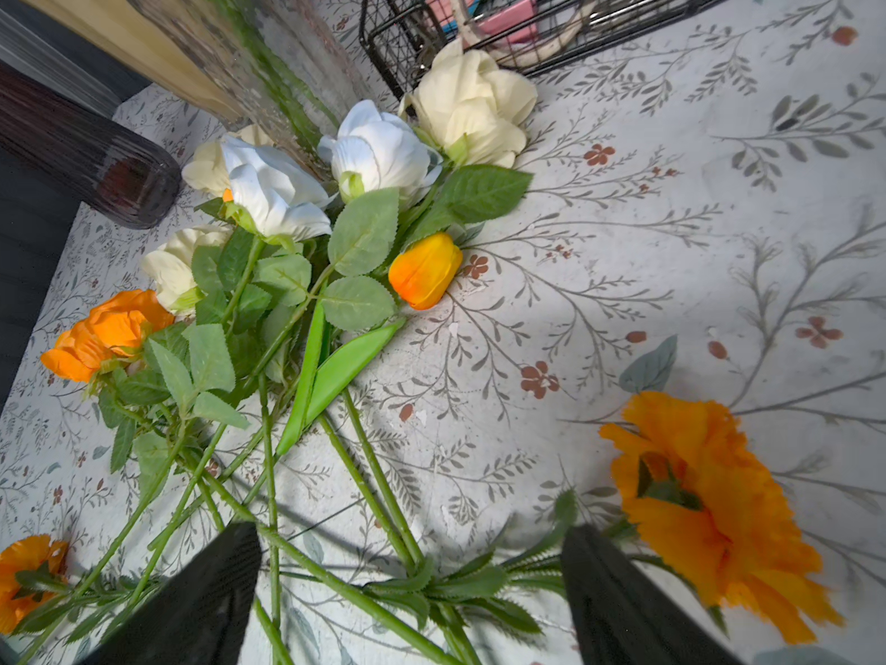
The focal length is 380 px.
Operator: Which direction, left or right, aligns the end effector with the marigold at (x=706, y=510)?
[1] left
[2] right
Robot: 2
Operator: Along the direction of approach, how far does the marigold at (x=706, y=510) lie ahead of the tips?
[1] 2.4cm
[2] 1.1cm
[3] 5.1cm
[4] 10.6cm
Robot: 1
